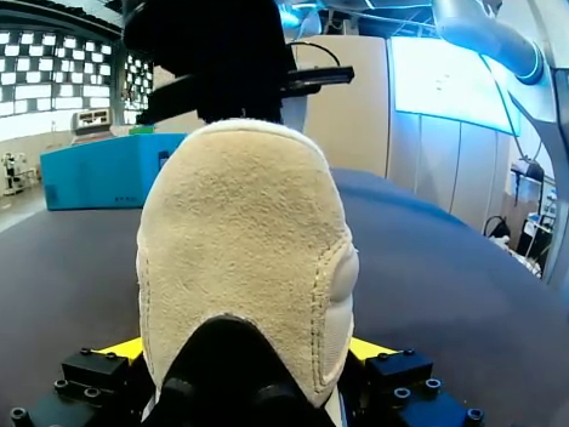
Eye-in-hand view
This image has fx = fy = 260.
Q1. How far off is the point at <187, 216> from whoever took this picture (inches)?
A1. 2.9

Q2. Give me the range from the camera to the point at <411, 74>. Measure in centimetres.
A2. 166.5

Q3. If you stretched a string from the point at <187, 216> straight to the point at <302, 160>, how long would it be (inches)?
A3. 1.5

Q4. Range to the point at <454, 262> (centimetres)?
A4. 27.3

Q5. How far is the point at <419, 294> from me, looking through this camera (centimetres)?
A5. 20.9

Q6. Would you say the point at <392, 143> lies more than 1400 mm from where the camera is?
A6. yes

